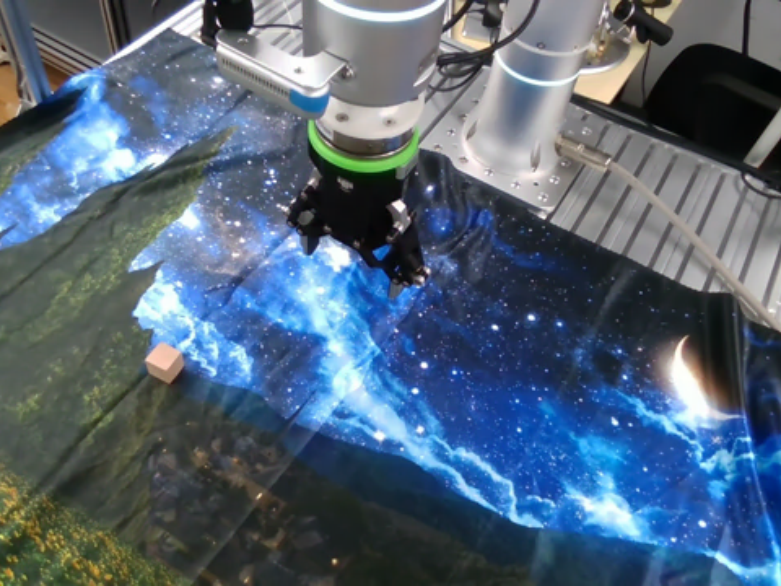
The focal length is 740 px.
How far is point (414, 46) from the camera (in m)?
0.493
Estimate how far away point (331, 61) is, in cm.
50.0
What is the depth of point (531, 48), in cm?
98.1
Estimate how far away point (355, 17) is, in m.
0.468
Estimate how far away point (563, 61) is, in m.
0.991
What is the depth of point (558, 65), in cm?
99.6
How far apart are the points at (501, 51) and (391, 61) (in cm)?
58.5
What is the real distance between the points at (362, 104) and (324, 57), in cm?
4.2
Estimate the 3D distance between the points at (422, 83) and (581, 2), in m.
0.494
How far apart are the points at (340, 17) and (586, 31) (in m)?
0.586
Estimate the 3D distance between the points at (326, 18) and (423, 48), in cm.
6.8
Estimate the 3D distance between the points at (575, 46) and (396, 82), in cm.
55.2
